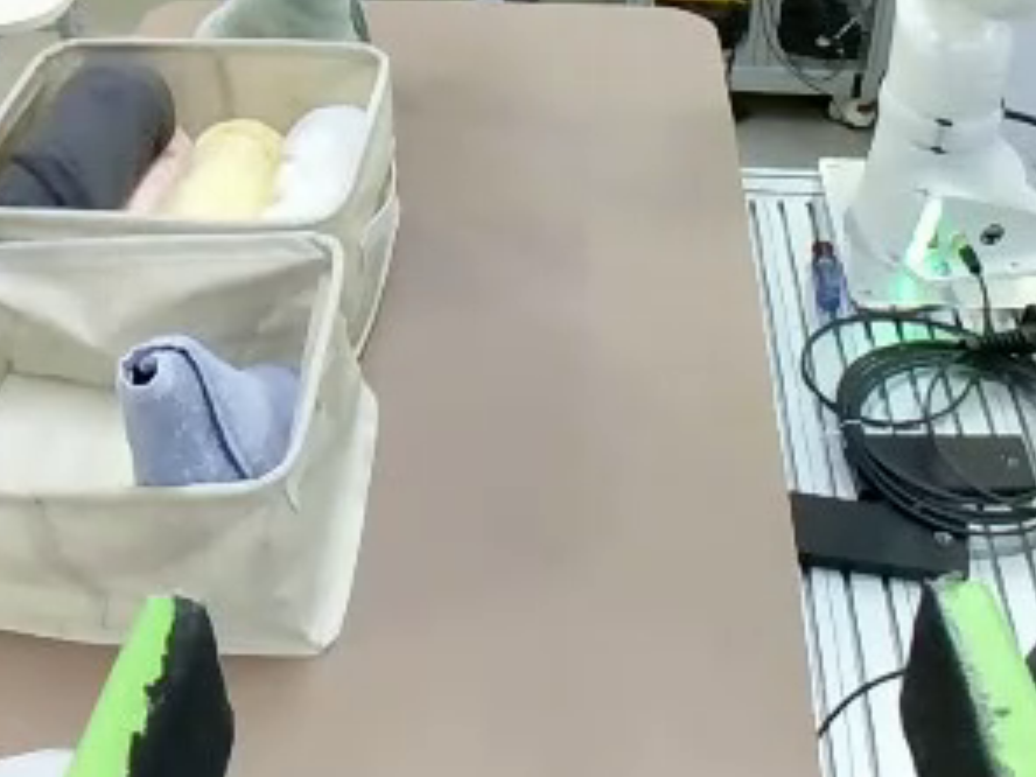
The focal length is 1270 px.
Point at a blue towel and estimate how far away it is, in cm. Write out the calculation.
Location: (208, 421)
Opposite edges: (210, 351), (210, 484)
Span in the image = 484 - 351 = 133 px
Actual span: about 6.7 cm
Distance = focal length * actual span / span in the image = 1270 * 6.7 / 133 = 64.0 cm
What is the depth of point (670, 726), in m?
0.647
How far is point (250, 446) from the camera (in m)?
0.638
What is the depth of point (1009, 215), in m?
1.139
